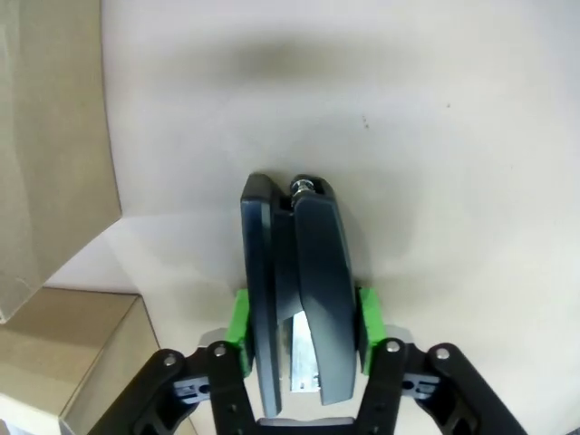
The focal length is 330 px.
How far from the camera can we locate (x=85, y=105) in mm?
106

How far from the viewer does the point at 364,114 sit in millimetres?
122

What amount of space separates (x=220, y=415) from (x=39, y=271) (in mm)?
73

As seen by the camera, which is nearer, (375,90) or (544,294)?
(375,90)

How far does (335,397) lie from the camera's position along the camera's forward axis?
0.13 meters

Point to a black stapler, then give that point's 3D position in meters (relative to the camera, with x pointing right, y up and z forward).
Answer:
(294, 273), at (0.002, -0.018, 0.116)

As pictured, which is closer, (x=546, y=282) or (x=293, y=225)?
(x=293, y=225)

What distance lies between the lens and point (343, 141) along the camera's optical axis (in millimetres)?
126

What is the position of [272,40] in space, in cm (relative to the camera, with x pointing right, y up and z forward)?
(-0.7, 7.0, 11.2)

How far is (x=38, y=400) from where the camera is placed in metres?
0.09

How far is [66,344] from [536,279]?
0.821 feet

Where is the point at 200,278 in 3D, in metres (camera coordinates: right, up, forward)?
(-0.043, -0.027, 0.152)

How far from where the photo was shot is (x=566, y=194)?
12.9 centimetres

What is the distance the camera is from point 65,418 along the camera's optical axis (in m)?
0.08

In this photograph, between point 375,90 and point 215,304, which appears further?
point 215,304

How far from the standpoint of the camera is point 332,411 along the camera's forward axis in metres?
0.19

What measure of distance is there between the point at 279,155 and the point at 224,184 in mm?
26

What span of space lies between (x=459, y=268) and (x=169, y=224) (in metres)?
0.14
